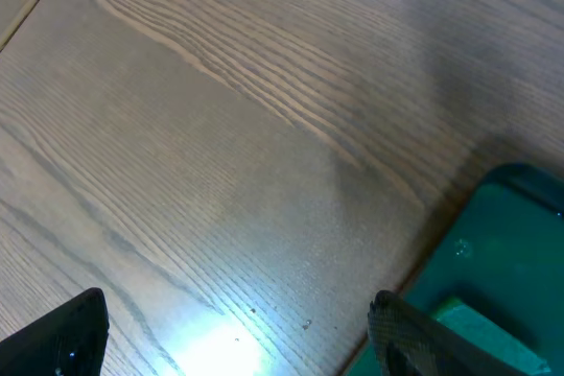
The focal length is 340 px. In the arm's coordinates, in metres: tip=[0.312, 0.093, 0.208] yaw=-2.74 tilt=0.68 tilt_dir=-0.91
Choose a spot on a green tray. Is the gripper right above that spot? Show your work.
Green tray: at (513, 230)
Where the gripper would land: (286, 274)
Error right in the picture ≈ 0.182 m
Error up in the picture ≈ 0.038 m
Picture right, in the arm's axes = (cos(yaw), sin(yaw)) = (cos(-2.74), sin(-2.74)) = (-0.920, -0.391)
Picture up, in the arm's axes = (-sin(yaw), cos(yaw)) = (0.391, -0.920)
Move = error right * picture right + error up * picture up = 0.182 * (-0.920, -0.391) + 0.038 * (0.391, -0.920) = (-0.153, -0.106) m
New position = tip + move = (0.312, 0.093) + (-0.153, -0.106) = (0.159, -0.013) m
Length of the move = sqrt((-0.153)^2 + (-0.106)^2) = 0.186 m
Lined up (within 0.02 m)? 0.186 >= 0.02, so no
